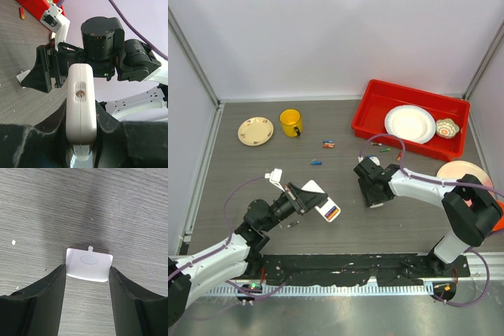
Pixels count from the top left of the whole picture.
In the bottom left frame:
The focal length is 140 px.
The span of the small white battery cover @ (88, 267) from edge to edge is 46 millimetres.
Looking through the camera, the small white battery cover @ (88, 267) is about 138 millimetres away.
